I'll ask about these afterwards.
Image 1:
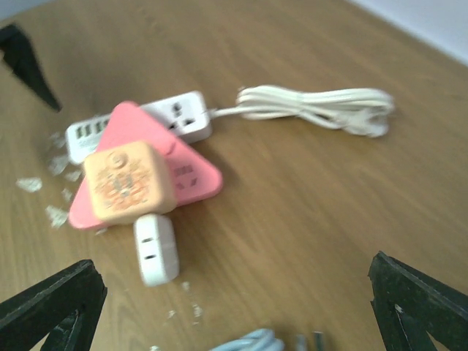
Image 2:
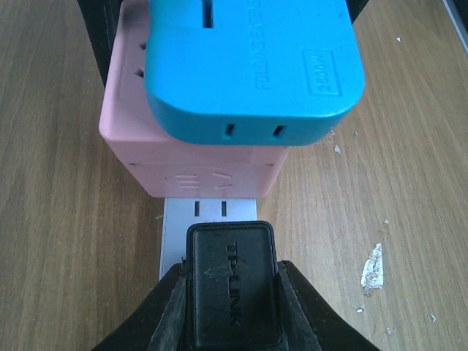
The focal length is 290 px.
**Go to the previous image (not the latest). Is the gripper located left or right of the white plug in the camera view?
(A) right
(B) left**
A

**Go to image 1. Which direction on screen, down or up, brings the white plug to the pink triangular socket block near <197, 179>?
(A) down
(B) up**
B

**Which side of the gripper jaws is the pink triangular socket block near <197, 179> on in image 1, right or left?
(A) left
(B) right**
A

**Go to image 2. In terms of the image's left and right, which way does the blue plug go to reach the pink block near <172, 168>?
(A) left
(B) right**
A

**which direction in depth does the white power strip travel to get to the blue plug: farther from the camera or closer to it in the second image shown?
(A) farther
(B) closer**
B

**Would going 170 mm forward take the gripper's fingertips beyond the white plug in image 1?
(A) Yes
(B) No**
A

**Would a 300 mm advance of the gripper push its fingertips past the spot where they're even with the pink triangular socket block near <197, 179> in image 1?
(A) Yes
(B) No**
A

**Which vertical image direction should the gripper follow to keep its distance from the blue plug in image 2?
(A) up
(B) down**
B

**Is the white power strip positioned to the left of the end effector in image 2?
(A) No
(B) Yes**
B

